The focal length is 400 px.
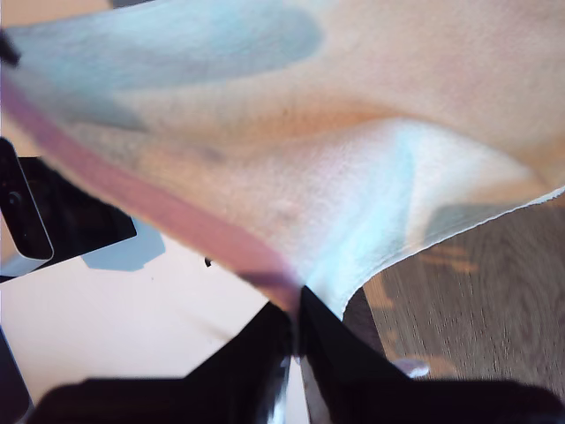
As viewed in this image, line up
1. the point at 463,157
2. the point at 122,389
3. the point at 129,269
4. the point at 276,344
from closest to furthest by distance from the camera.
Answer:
1. the point at 122,389
2. the point at 276,344
3. the point at 463,157
4. the point at 129,269

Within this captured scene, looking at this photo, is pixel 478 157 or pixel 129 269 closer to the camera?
pixel 478 157

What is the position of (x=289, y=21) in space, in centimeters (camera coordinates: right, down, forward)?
(0.0, -11.7, 24.3)

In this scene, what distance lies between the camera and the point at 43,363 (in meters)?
0.373

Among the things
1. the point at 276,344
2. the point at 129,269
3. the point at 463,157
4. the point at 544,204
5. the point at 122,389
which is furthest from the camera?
the point at 129,269

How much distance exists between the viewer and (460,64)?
0.234 metres

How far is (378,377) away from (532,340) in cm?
25.2

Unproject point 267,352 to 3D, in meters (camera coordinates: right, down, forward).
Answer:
(-0.004, 0.030, 0.087)

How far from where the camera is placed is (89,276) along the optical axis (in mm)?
349

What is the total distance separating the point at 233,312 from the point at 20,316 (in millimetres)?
211

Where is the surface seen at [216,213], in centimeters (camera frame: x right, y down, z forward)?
(-3.4, 0.0, 18.9)

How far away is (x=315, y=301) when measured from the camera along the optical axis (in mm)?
115

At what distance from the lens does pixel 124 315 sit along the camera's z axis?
346 mm

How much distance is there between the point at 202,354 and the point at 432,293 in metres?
0.191

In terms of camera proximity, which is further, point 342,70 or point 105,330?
point 105,330

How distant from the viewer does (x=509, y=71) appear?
0.231 metres

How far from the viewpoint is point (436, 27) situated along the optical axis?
0.237m

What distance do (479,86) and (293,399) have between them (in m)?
0.261

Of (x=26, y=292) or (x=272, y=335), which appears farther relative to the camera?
(x=26, y=292)

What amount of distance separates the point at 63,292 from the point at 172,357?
11.5 centimetres

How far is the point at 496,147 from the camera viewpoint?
22.2 cm

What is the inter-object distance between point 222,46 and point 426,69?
12.1 cm

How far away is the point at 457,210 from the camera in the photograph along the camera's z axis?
0.689 ft
